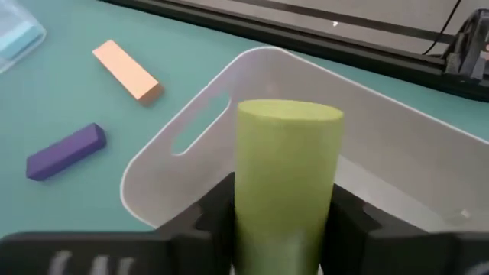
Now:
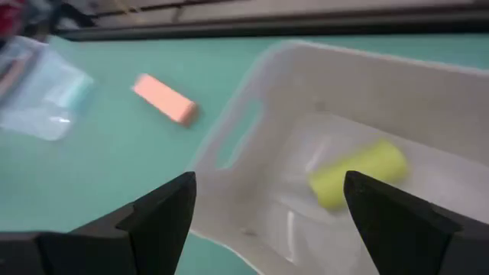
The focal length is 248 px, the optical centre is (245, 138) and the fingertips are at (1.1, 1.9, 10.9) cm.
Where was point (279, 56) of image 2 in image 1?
[257, 57]
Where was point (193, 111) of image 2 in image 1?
[157, 92]
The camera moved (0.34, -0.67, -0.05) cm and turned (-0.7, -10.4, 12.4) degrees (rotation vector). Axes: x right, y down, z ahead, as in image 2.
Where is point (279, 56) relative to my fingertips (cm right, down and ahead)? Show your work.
Match in image 1: (257, 57)
Lens distortion: small
Corrected for the turn = (257, 57) rotated by (0.7, 10.4, -12.4) degrees = (284, 46)
Shift in y = 46 - 56 = -10 px
Pixels from centre = 46 - 138 = -92 px
Depth = (focal length × move down - pixels from centre × move ahead) / shift = (248 × (-0.67) - (-92) × (-0.05)) / (-10) = (-166.16 - 4.6) / (-10) = -170.76 / (-10) = 17.1 cm
Right of the camera = (x - centre x) × depth / focal length = (279 - 245) × 17.1 / 248 = 2.3 cm
Down from the camera = (y - centre y) × depth / focal length = (56 - 138) × 17.1 / 248 = -5.7 cm
Offset = (right, down, depth) - fingertips = (2.3, -5.7, 17.1) - (1.1, 1.9, 10.9) = (1.2, -7.6, 6.2) cm
Between the fingers? no
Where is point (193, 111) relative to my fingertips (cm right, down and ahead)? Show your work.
Match in image 1: (157, 92)
Lens distortion: small
Corrected for the turn = (157, 92) rotated by (0.7, 10.4, -12.4) degrees = (197, 106)
Shift in y = 106 - 111 = -5 px, too small to triangulate
Depth ≈ 28.6 cm
Right of the camera = (x - centre x) × depth / focal length = (193 - 245) × 28.6 / 248 = -6.0 cm
Down from the camera = (y - centre y) × depth / focal length = (111 - 138) × 28.6 / 248 = -3.1 cm
Offset = (right, down, depth) - fingertips = (-6.0, -3.1, 28.6) - (1.1, 1.9, 10.9) = (-7.1, -5.0, 17.7) cm
Between the fingers? no
